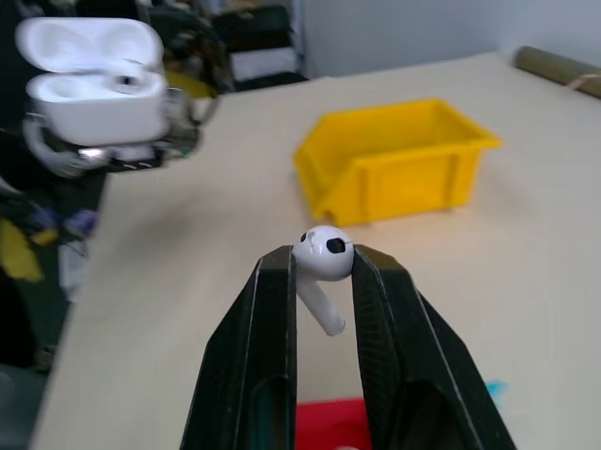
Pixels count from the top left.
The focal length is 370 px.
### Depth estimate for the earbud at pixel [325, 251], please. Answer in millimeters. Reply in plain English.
Seen from the camera, the earbud at pixel [325, 251] lies at a depth of 94 millimeters.

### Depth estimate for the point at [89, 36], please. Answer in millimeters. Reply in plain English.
Seen from the camera, the point at [89, 36] lies at a depth of 188 millimeters.

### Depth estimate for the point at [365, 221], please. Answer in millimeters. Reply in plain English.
Seen from the camera, the point at [365, 221] lies at a depth of 373 millimeters.

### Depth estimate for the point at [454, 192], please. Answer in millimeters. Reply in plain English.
Seen from the camera, the point at [454, 192] lies at a depth of 359 millimeters.

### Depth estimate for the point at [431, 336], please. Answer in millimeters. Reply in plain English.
Seen from the camera, the point at [431, 336] lies at a depth of 62 millimeters.

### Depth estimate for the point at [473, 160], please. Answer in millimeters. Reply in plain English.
Seen from the camera, the point at [473, 160] lies at a depth of 341 millimeters.

